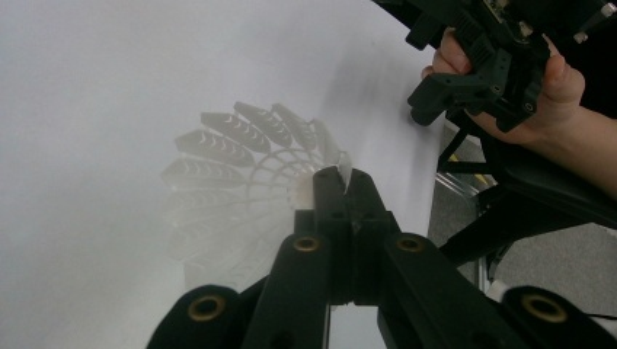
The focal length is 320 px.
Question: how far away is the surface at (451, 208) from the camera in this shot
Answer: 142.4 centimeters.

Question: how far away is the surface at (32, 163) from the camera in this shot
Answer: 15.5 centimeters.

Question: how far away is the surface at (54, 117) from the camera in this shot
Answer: 16.9 centimeters.

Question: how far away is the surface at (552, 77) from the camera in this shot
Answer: 21.2 centimeters.

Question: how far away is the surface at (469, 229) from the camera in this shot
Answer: 50.1 centimeters.

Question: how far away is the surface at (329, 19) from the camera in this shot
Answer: 33.4 centimeters.

